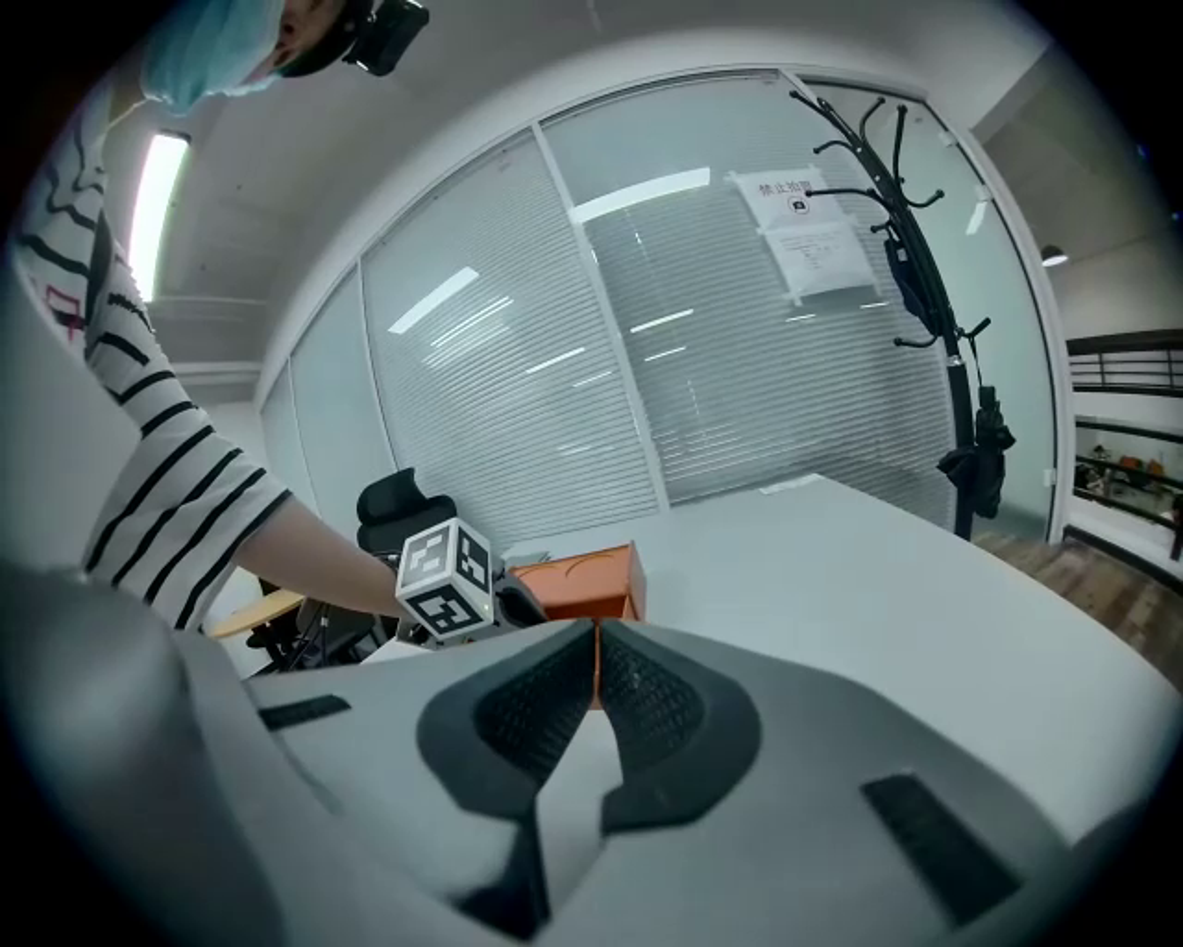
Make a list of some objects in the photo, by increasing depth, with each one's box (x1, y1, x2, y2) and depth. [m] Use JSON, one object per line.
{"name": "orange box", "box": [510, 544, 645, 620], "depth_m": 0.365}
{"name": "black office chair", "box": [357, 468, 457, 638], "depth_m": 0.958}

